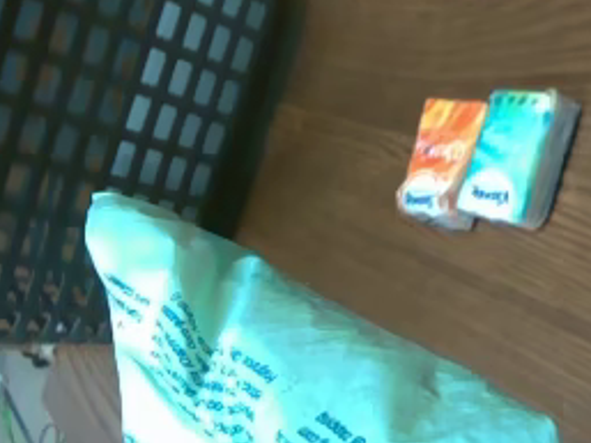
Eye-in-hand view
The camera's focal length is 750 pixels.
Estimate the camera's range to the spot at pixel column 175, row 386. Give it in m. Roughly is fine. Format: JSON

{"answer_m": 0.11}

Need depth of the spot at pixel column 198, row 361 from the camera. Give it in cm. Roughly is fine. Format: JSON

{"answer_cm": 10}

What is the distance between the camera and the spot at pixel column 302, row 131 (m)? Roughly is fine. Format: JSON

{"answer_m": 0.63}

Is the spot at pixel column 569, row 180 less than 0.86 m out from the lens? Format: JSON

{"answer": true}

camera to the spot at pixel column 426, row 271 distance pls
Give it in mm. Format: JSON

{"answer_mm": 475}

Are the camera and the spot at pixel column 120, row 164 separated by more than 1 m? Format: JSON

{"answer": false}

